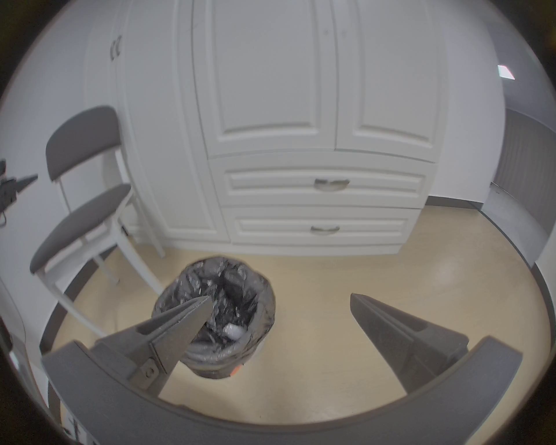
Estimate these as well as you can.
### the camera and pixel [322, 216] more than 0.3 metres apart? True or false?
true

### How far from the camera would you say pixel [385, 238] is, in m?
0.56

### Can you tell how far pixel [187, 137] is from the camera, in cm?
40

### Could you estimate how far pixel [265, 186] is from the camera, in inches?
19

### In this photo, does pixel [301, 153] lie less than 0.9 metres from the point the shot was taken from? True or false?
true

